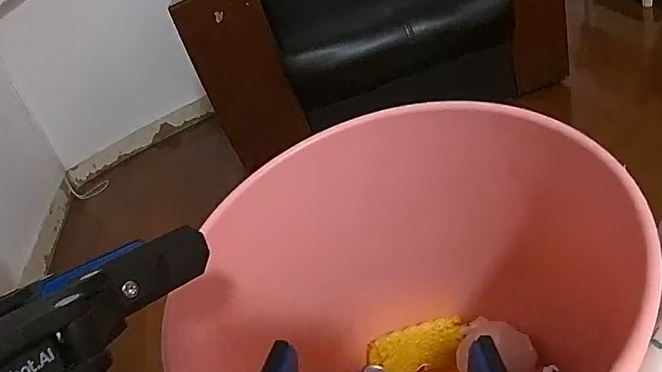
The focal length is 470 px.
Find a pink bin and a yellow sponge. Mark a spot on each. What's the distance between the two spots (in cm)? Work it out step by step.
Pink bin: at (400, 216), depth ~ 31.4 cm
Yellow sponge: at (430, 344), depth ~ 37.3 cm
Gap across the image ~ 10.4 cm
Depth gap = 37.3 - 31.4 = 5.9 cm
Straight-line distance = sqrt(gap across the image**2 + depth gap**2) = sqrt(10.4**2 + 5.9**2) = 12.0 cm
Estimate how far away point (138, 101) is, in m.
1.563
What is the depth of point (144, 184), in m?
1.447
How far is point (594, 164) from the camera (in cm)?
20.5
